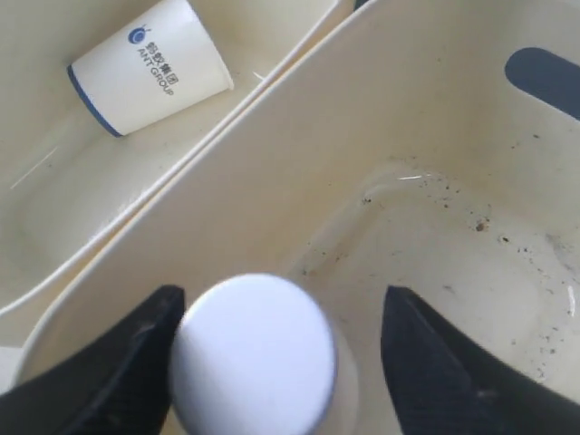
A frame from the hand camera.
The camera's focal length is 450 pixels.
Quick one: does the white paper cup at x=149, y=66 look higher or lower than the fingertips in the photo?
higher
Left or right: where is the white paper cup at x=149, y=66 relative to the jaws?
left
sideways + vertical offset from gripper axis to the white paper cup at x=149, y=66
left by 8.1 cm, up by 5.2 cm
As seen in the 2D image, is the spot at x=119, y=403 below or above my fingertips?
below
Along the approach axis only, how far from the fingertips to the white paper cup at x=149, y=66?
18.3 cm
